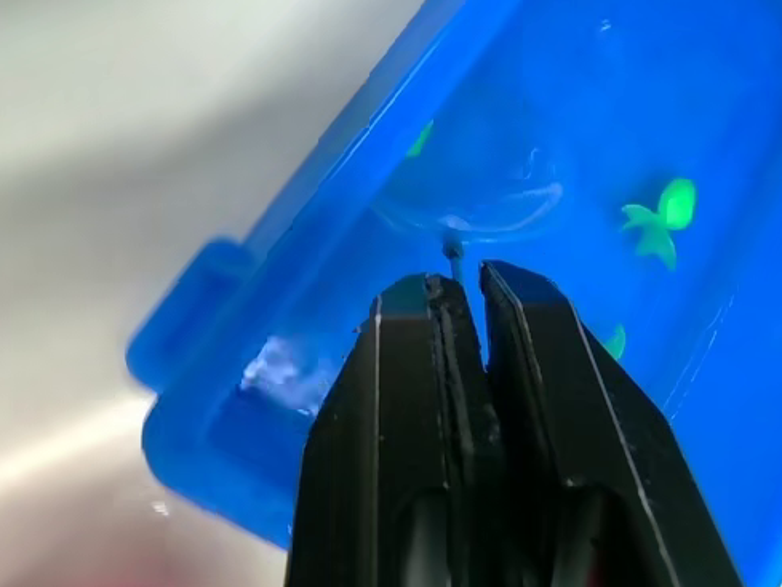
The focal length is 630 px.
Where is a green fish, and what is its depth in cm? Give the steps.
Position in the image: (674, 215)
Endpoints: (641, 255), (668, 184)
Size in the image = sqrt((668 - 641)^2 + (255 - 184)^2) = 76 px
Physical size ≈ 3.0 cm
Distance = focal length * physical size / size in the image = 630 * 3.0 / 76 = 24.9 cm
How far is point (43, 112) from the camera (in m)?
0.163
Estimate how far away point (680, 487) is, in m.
0.056
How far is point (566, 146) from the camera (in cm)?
22.1
